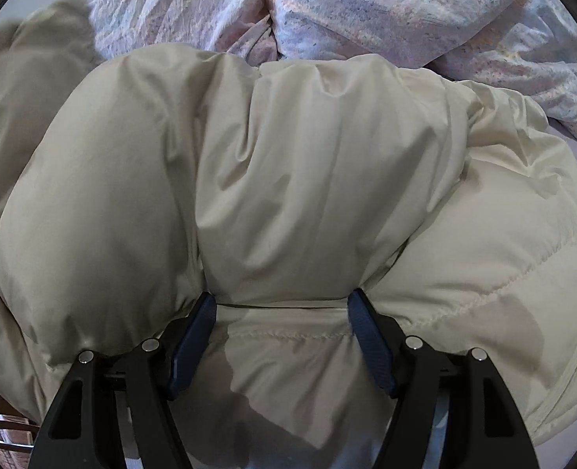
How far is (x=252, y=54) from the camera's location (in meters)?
0.25

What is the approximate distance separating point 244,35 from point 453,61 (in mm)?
271

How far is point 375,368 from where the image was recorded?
0.252ft

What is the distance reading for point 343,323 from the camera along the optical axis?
0.366 feet

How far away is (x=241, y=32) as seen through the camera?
0.739 ft

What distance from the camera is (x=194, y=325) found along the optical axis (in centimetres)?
8.4

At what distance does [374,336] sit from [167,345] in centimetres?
7.6

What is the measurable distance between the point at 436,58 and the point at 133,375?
395mm

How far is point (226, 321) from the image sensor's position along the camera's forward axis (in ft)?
0.37

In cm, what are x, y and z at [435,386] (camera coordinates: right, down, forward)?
(4.4, 4.5, 5.1)

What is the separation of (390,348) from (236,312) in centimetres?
7.5

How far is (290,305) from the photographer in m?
0.12

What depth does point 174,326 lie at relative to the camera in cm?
8.2

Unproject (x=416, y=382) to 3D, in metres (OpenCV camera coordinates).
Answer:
(0.038, 0.044, 0.054)

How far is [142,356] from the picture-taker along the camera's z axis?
0.206 feet

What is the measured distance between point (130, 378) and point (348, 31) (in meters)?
0.34

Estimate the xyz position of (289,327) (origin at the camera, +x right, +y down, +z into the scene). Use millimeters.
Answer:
(1, 45, 111)

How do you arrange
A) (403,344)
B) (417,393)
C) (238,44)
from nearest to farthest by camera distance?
1. (417,393)
2. (403,344)
3. (238,44)

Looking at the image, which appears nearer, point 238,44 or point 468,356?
point 468,356

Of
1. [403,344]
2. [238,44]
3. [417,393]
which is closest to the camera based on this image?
[417,393]
